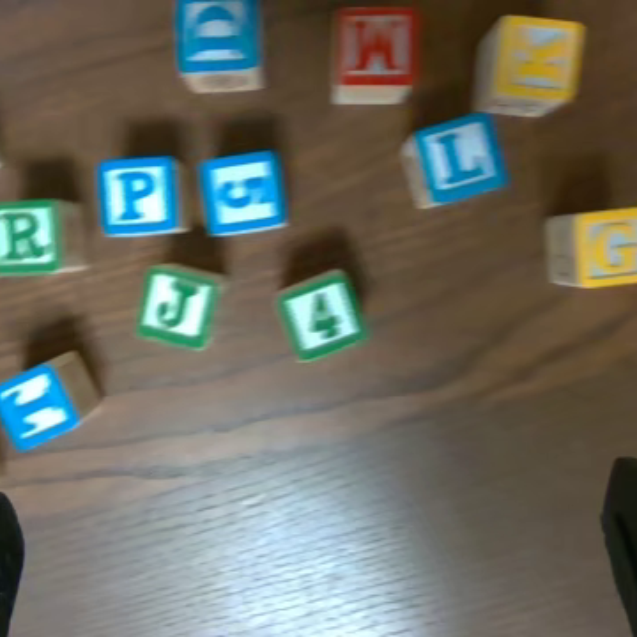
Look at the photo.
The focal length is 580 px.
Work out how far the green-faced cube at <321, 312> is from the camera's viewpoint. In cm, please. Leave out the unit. 23.7
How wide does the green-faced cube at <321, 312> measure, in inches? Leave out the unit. 1.3
